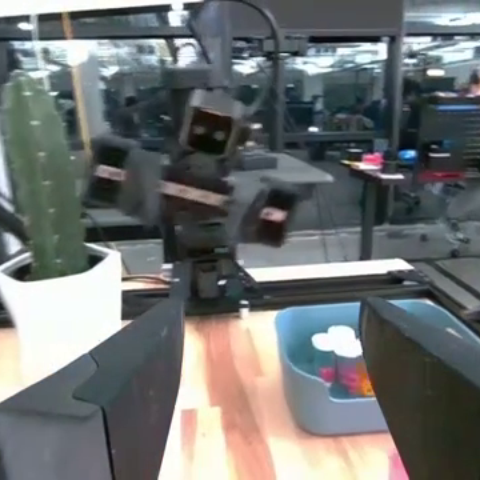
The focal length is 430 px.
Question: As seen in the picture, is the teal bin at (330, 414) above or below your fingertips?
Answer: below

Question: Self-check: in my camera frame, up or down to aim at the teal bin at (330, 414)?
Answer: down

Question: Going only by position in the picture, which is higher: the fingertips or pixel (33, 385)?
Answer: the fingertips

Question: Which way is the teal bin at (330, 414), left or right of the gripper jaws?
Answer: right

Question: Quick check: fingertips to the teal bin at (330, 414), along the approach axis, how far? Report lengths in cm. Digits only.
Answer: 23.1

